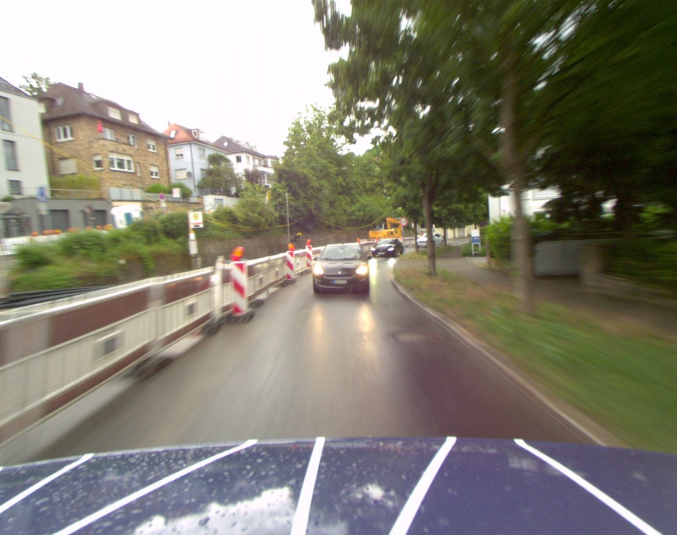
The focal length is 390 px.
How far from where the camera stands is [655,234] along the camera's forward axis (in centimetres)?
1317

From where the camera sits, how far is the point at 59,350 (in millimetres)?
3182

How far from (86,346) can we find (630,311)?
9.36 m

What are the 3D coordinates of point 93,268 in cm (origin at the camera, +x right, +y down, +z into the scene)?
(-1018, 4, 1552)

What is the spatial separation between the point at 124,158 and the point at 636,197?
40.3 m

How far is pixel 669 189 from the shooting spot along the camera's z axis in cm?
779

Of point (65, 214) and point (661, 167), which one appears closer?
point (661, 167)

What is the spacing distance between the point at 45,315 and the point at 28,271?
3.66 meters

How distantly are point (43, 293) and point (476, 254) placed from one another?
22719mm

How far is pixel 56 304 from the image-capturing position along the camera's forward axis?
41.7ft

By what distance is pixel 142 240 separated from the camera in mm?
19253

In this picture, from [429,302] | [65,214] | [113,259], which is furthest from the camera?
[65,214]

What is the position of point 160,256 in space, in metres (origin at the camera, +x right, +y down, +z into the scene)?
(-9.47, -0.61, 19.94)

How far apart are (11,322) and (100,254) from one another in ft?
20.7

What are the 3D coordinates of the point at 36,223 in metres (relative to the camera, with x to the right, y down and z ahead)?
(-20.36, -2.94, 24.84)

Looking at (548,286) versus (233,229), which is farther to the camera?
(233,229)

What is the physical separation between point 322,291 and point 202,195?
41.5 m

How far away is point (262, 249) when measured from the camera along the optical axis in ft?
107

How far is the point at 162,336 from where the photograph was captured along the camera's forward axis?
5.09 metres

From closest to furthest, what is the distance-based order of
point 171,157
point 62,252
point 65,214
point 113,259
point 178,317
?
point 178,317, point 62,252, point 113,259, point 65,214, point 171,157

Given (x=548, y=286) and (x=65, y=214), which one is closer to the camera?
(x=548, y=286)

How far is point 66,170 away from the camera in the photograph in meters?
34.6

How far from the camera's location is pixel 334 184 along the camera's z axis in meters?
47.2
